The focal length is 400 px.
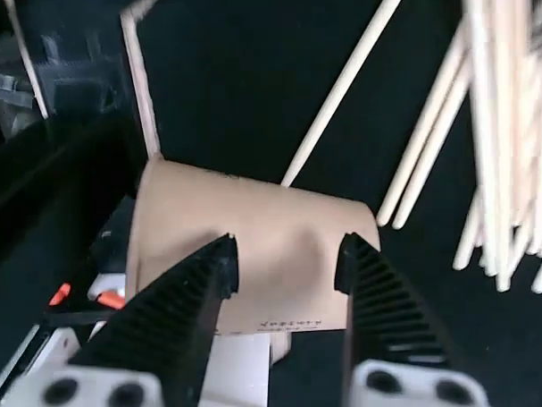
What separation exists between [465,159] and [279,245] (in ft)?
0.293

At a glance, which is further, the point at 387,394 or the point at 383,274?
the point at 383,274

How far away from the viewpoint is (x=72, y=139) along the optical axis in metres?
0.144

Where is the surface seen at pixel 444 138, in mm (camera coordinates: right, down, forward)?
(72, -27, 170)

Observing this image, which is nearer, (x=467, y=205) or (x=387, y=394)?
(x=387, y=394)

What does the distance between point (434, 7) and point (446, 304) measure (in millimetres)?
146

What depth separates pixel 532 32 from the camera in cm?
14.8

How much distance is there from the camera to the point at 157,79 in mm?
161

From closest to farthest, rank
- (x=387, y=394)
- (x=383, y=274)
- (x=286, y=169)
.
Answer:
1. (x=387, y=394)
2. (x=383, y=274)
3. (x=286, y=169)

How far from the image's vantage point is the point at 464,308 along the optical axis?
0.218 m

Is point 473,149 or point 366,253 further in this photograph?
point 473,149

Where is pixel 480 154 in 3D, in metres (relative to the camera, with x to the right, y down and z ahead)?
(0.088, -0.021, 0.171)

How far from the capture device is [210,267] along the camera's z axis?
4.62 inches

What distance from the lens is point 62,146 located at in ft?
0.454

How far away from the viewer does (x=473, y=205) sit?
186 mm

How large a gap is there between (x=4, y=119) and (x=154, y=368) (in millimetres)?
142

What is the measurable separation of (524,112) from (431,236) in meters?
0.066

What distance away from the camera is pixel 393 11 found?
0.478 ft

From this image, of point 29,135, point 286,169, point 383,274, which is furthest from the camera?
point 286,169

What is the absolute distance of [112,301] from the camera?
196 millimetres

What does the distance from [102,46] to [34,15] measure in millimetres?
26

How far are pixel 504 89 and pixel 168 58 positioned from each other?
5.17 inches

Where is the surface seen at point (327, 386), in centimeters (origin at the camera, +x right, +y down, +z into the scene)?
(3.5, 11.5, 26.1)
